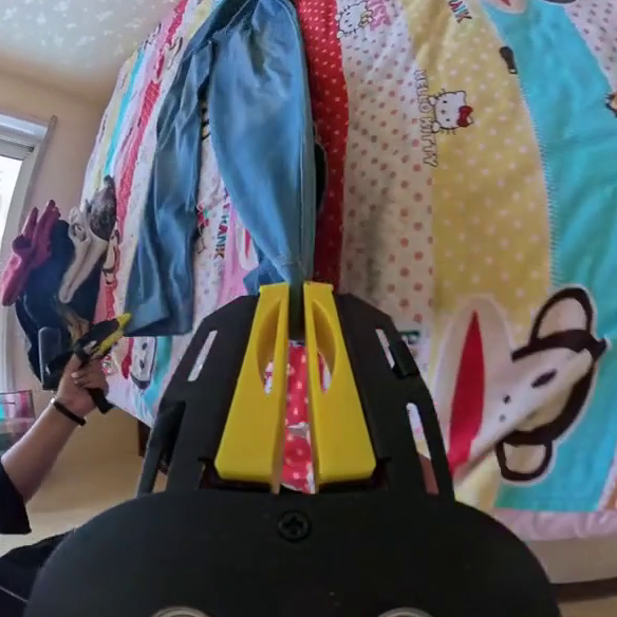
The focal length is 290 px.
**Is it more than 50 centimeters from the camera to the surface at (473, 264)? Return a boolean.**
False

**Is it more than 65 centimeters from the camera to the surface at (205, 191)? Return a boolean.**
False

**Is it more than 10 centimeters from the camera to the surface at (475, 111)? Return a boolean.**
True

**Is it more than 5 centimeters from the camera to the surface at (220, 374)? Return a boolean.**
True

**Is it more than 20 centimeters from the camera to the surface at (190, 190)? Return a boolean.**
True

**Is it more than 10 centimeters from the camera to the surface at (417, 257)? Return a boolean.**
True

